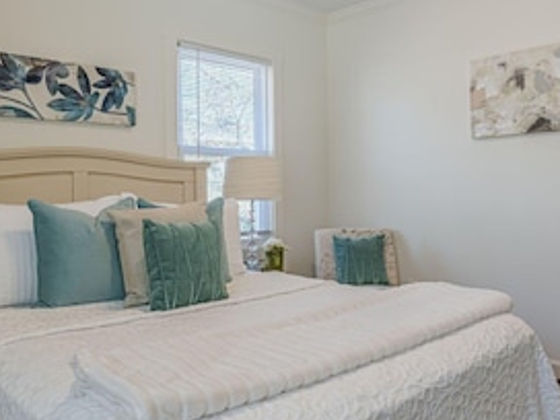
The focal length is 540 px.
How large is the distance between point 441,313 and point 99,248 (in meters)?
1.30

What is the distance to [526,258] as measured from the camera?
3295 millimetres

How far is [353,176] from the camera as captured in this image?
13.7 ft

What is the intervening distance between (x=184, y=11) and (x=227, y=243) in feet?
5.47

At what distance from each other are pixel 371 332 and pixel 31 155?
198 cm

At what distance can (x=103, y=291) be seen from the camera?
2.12m

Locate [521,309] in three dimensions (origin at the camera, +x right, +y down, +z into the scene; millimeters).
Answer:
(1472, 602, 3324)

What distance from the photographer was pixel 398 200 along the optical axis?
153 inches

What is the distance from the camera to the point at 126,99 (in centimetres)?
307

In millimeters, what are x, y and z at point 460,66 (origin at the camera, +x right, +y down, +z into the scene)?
(1175, -945, 3500)

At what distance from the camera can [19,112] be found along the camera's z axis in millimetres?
2672

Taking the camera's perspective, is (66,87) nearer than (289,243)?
Yes

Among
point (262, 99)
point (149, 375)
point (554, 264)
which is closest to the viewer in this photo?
point (149, 375)

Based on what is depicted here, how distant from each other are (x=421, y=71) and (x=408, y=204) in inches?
37.0

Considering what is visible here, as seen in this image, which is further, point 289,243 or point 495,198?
point 289,243

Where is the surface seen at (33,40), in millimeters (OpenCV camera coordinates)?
(-1280, -886, 2728)

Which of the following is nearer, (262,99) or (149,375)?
(149,375)

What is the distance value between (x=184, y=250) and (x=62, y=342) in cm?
60

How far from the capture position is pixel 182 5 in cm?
335

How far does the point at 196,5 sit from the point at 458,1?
1.72 meters

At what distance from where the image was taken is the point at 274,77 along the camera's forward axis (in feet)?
12.9

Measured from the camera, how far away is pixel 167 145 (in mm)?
3323

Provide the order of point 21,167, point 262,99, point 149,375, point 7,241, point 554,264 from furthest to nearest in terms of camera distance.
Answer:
point 262,99 → point 554,264 → point 21,167 → point 7,241 → point 149,375
